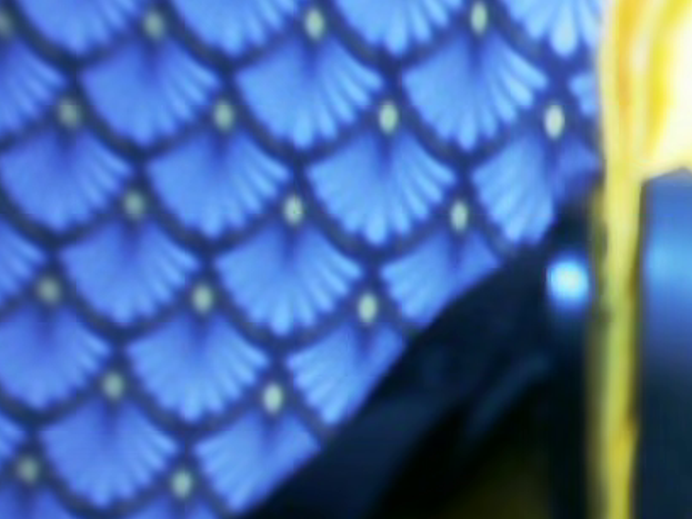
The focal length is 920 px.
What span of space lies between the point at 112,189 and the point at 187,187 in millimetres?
19

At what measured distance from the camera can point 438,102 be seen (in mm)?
194

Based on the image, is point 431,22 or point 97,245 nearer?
point 431,22

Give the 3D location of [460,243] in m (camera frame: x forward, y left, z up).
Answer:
(0.189, -0.023, 0.003)

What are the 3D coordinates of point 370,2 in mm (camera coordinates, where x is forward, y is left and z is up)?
(203, -6, 54)

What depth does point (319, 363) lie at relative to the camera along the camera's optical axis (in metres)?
0.20

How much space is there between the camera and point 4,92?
0.25m

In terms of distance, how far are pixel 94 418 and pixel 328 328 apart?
0.06 meters

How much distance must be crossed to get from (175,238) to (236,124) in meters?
0.03

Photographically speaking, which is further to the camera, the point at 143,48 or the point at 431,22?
the point at 143,48

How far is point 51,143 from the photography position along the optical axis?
0.787 feet

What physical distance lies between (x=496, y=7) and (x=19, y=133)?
0.12 metres

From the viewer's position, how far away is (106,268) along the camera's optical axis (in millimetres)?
230

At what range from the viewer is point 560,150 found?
0.591 feet

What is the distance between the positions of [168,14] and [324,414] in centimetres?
9.6

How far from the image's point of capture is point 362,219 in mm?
200

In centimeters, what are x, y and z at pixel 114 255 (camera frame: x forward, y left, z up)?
(22.9, 4.8, 0.1)

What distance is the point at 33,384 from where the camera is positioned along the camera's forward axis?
236 millimetres

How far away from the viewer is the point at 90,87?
0.774 feet
